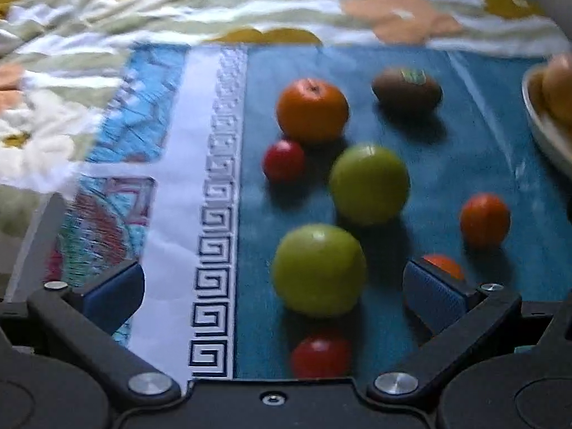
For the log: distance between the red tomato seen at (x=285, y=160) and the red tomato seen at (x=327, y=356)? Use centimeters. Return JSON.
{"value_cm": 14.5}
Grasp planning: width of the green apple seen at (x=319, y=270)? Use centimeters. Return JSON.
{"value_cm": 5.2}
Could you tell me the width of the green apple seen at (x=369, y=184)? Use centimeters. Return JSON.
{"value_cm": 5.3}
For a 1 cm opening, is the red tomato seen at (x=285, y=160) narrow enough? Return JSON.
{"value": false}
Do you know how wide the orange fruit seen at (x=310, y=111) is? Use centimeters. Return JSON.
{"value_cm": 5.7}
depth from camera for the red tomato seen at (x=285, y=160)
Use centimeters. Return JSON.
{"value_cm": 30.1}
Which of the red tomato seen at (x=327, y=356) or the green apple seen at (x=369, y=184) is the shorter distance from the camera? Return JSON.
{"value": "red tomato"}
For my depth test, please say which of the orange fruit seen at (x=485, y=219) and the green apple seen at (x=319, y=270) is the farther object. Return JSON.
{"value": "orange fruit"}
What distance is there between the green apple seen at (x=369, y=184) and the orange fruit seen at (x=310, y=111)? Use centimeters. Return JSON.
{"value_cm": 8.6}
